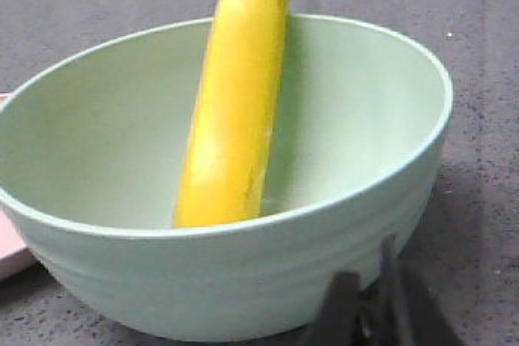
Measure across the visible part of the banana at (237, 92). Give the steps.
Real span ≈ 3.7 cm
Edge pixels: (200, 86), (275, 99)
Span in pixels = √((275 - 200)² + (99 - 86)²) = 76 px
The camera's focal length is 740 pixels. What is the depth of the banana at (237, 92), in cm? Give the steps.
Depth = focal length × real span / span in pixels = 740 × 3.7 / 76 = 36.0 cm
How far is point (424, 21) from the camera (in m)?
0.65
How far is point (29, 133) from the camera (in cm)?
33.5
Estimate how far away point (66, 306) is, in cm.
35.4
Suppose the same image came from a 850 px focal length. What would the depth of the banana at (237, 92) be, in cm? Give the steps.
Depth = focal length × real span / span in pixels = 850 × 3.7 / 76 = 41.4 cm
